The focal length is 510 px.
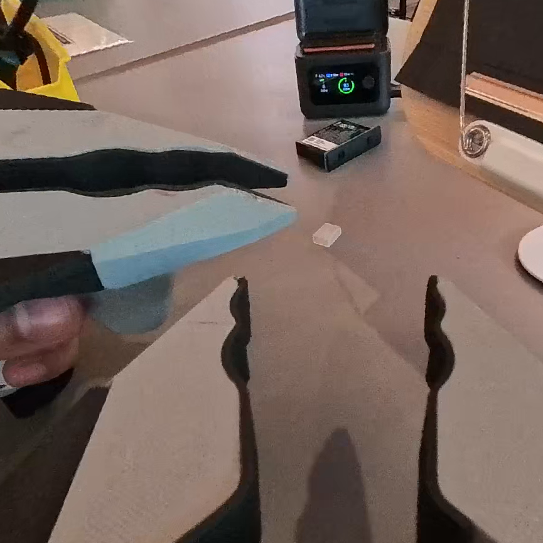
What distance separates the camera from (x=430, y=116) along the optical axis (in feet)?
0.732

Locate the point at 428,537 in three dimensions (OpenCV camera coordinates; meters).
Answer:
(0.024, 0.040, 0.070)

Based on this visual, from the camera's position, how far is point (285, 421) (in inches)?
8.29

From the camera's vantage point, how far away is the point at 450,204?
1.039 ft

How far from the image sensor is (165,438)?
0.082 metres

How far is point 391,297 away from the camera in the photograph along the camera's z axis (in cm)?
25.9

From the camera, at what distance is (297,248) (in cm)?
30.5

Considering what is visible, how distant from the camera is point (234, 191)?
16.1 cm

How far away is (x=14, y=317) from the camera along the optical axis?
0.509 feet

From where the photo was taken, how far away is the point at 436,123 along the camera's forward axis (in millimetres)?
220
